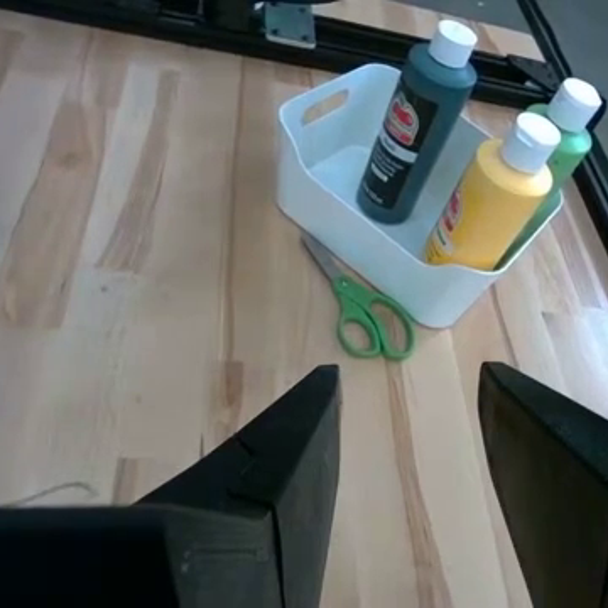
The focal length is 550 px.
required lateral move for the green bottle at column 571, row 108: Right.
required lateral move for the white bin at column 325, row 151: Left.
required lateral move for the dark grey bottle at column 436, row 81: Right.
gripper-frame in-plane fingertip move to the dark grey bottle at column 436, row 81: Right by 0.033 m, up by 0.065 m.
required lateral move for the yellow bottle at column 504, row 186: Right.
